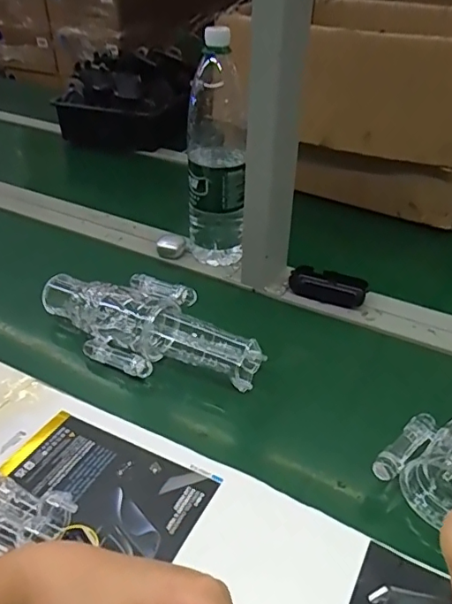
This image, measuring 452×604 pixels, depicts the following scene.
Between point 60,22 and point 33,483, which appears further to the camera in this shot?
point 60,22

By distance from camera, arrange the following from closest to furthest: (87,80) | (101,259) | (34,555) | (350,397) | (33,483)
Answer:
(34,555) < (33,483) < (350,397) < (101,259) < (87,80)

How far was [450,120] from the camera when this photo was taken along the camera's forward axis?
2.585ft

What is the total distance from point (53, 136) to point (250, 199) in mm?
1347

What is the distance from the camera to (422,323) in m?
0.694

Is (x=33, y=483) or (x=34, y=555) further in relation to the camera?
(x=33, y=483)

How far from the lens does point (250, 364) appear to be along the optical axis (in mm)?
603

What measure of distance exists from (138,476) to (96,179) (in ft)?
3.299

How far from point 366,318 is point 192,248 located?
300 millimetres

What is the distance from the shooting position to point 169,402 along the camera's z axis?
60.6 centimetres

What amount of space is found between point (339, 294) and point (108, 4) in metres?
1.828

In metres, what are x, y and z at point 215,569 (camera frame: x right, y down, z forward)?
(-0.009, 0.230, 0.440)

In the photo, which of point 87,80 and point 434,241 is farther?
point 87,80

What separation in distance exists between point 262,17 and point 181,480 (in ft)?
1.549

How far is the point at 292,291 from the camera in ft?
2.478

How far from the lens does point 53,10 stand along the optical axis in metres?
2.047

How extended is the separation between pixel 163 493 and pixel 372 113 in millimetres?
658

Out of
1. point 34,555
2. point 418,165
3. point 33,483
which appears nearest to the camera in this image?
point 34,555

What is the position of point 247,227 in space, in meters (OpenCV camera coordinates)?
(0.030, -0.101, 0.707)

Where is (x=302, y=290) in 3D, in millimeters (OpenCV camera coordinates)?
(111, -16, 752)

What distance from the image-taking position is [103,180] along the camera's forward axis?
1352 mm

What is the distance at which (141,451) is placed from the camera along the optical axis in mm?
512

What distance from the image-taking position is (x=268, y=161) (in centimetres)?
64.0
